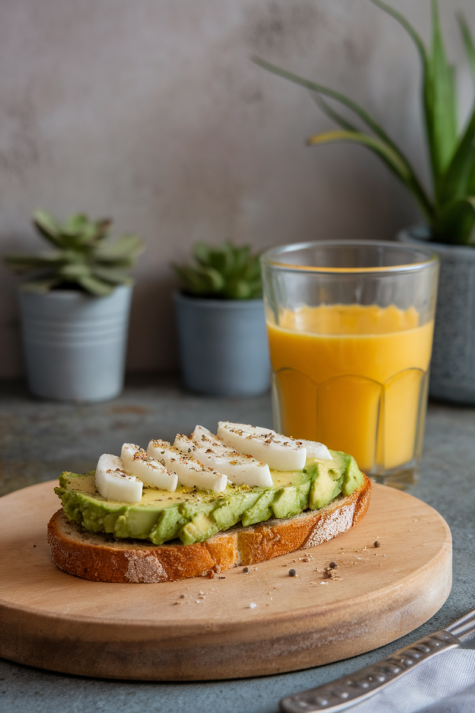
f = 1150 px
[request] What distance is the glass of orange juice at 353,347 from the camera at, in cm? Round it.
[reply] 58
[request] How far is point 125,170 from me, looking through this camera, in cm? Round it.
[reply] 84
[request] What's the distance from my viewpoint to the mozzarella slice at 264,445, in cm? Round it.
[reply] 50
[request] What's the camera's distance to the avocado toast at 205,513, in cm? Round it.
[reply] 46
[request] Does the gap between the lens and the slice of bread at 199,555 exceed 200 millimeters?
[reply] yes
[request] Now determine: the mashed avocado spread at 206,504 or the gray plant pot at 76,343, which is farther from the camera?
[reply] gray plant pot
